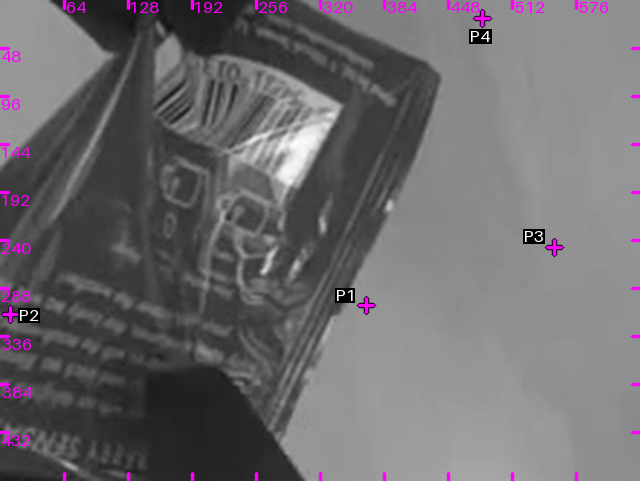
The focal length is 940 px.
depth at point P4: 16.8 cm
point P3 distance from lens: 19.3 cm
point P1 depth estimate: 20.7 cm
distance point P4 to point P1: 6.9 cm
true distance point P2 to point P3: 12.6 cm
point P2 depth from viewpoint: 9.4 cm
